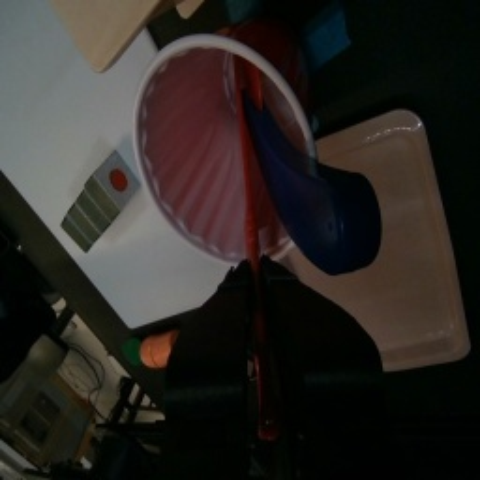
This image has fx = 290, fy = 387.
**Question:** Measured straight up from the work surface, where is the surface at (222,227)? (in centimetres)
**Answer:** approx. 9.0 centimeters

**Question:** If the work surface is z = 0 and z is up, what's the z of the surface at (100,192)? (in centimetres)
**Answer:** approx. 3.5 centimeters

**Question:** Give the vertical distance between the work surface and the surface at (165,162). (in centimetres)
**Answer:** approx. 8.9 centimeters

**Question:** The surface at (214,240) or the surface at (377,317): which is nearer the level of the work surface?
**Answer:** the surface at (377,317)

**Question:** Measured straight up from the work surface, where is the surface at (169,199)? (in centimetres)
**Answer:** approx. 9.6 centimeters

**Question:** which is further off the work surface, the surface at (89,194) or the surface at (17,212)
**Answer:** the surface at (89,194)

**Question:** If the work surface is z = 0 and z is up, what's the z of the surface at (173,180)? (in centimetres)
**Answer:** approx. 8.9 centimeters

